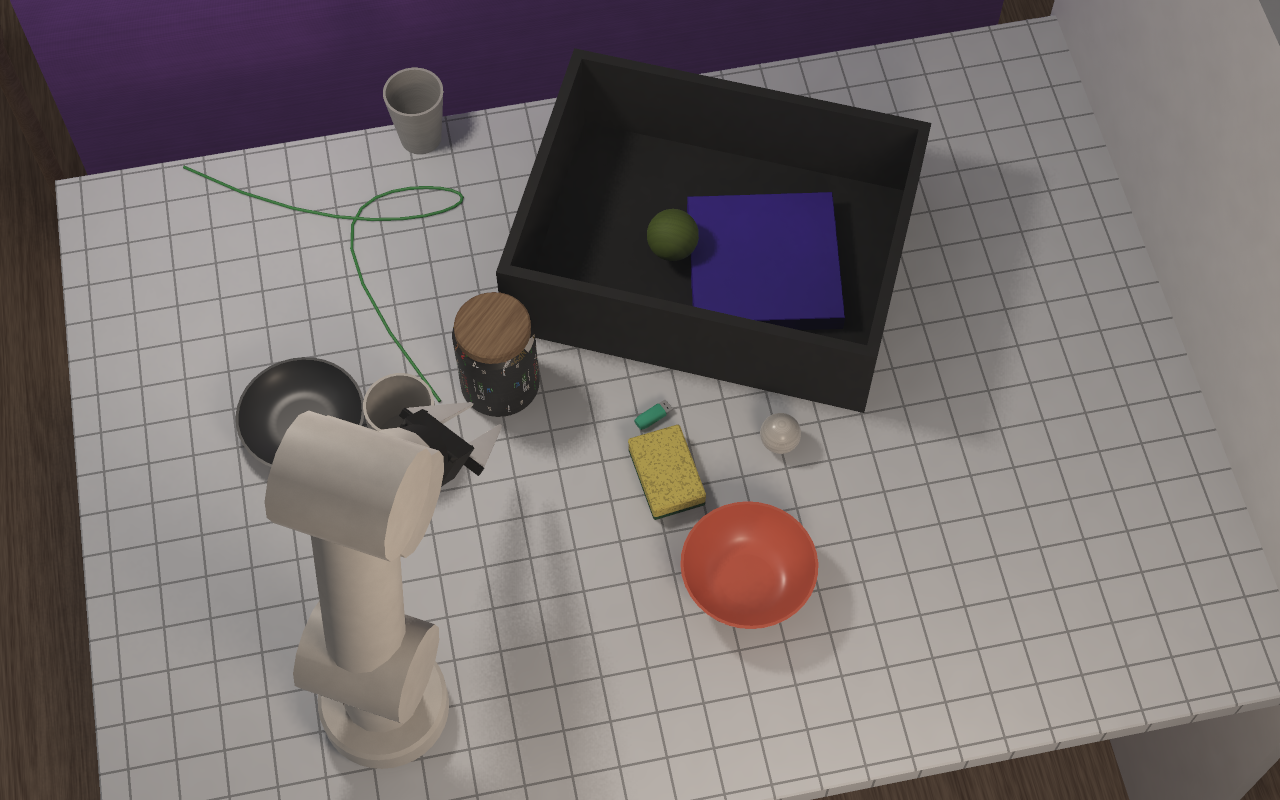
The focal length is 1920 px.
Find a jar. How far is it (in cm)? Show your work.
Location: (496, 354)
Endpoints: (456, 361), (535, 347)
Span in pixels = √((535 - 456)² + (361 - 347)²) = 80 px
Real span ≈ 8.2 cm
Depth = focal length · real span / span in pixels = 1920 · 8.2 / 80 = 196.8 cm
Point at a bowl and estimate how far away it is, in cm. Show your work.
Location: (749, 565)
Endpoints: (680, 565), (817, 565)
Span in pixels = 817 - 680 = 137 px
Real span ≈ 13.7 cm
Depth = focal length · real span / span in pixels = 1920 · 13.7 / 137 = 192.0 cm
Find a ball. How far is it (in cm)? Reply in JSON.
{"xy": [780, 433], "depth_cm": 198.6}
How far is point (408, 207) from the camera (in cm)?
216.7
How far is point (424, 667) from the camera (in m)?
1.767
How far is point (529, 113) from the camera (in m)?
2.228
